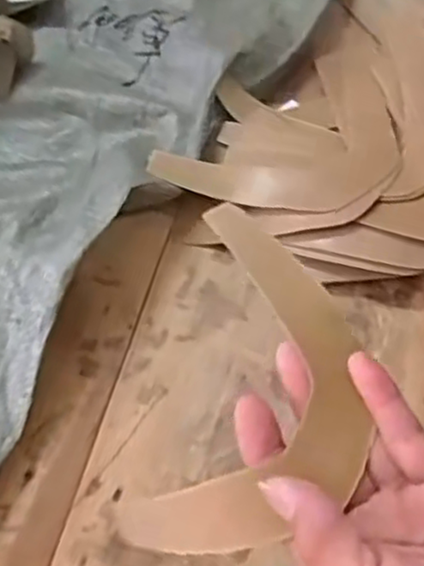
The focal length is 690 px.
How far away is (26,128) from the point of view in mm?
463

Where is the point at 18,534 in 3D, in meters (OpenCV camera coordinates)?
(-0.093, 0.122, 0.379)

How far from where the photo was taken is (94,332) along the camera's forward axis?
41.4 centimetres

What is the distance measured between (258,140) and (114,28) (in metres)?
0.152

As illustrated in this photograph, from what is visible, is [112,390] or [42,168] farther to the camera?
[42,168]

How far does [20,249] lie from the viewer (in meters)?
0.396

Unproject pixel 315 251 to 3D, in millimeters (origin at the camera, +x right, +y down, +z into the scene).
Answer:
(59, -18, 383)

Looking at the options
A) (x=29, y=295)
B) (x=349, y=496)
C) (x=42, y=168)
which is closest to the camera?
(x=349, y=496)

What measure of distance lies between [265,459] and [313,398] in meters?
0.030

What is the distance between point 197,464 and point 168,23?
280mm

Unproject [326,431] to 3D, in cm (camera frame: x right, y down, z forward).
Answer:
(4.7, 5.8, 28.2)

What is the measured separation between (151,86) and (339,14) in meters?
0.144

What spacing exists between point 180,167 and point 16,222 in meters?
0.095

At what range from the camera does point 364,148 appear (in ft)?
1.319

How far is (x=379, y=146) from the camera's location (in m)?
0.397

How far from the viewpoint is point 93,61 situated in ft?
1.571

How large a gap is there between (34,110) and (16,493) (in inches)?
9.17

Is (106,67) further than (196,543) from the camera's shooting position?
Yes

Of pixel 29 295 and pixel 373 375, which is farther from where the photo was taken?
pixel 29 295

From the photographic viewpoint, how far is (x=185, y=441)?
0.380 meters

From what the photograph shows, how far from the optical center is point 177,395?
390 mm

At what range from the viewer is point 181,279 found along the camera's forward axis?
1.360 ft

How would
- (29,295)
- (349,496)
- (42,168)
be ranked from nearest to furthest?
(349,496) → (29,295) → (42,168)
